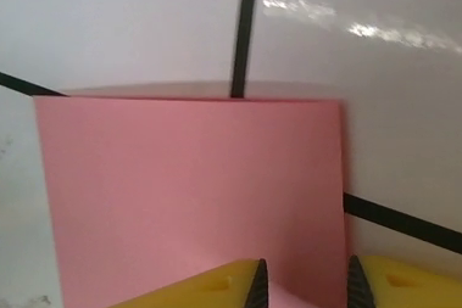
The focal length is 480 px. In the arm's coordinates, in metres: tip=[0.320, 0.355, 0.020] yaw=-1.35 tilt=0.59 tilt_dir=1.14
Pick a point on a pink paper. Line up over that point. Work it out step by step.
Pink paper: pixel (167, 190)
Going straight down, the gripper lands at: (324, 268)
Offset right in the picture ≈ -0.041 m
Offset up in the picture ≈ 0.012 m
Picture right, in the arm's axes = (cos(yaw), sin(yaw)) = (cos(-1.35), sin(-1.35)) = (0.219, -0.976)
Picture up, in the arm's axes = (-sin(yaw), cos(yaw)) = (0.976, 0.219)
Move = offset right · picture right + offset up · picture up = -0.041 · (0.219, -0.976) + 0.012 · (0.976, 0.219) = (0.003, 0.043) m
New position = tip + move = (0.320, 0.355) + (0.003, 0.043) = (0.323, 0.398) m
Length of the move = √(0.003² + 0.043²) = 0.043 m
Lined up already (within 0.02 m)? 0.043 ≥ 0.02, so no
